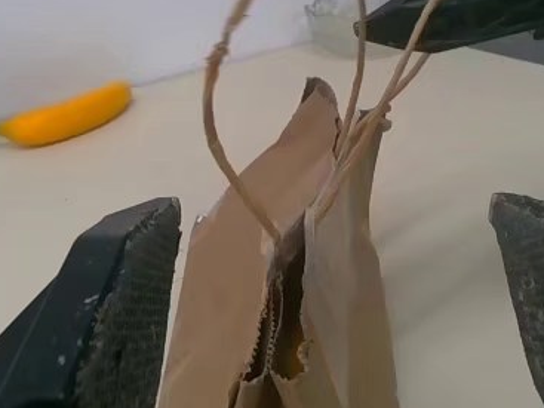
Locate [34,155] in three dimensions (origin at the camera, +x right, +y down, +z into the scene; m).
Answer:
(-0.236, -0.049, 0.588)

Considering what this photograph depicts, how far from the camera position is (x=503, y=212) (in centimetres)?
9.6

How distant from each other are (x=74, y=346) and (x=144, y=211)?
0.104 feet

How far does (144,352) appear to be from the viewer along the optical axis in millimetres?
81

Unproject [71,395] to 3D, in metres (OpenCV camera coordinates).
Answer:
(-0.020, 0.019, 0.061)

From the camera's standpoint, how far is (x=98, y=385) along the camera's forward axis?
0.066 metres

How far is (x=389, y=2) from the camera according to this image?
193 millimetres

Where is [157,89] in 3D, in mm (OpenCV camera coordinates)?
(-141, -142, 723)

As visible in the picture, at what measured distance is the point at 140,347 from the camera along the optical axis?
3.11 inches

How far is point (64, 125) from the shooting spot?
0.607 m

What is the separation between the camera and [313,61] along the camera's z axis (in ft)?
2.497

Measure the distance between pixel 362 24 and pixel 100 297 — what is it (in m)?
0.151

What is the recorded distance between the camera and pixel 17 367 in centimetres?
6.4

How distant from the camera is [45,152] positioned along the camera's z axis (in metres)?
0.593
